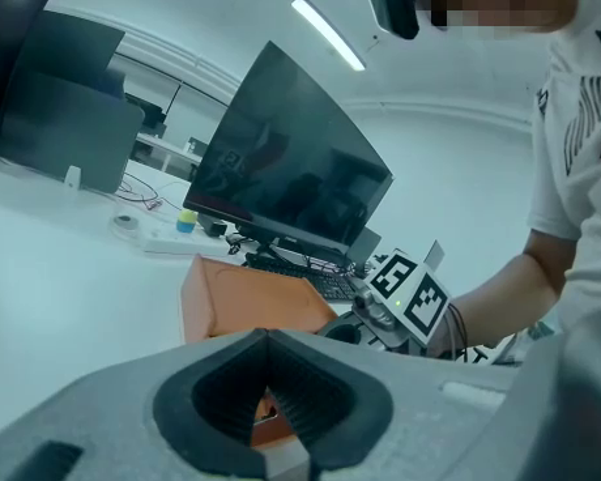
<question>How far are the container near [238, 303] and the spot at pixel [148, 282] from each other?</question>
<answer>approx 17cm</answer>
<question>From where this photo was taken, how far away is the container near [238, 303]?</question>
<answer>26cm or so.</answer>
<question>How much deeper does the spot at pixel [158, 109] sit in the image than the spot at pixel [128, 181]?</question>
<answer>About 152cm further away.</answer>
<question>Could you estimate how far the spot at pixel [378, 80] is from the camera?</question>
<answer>I'd estimate 268cm.</answer>
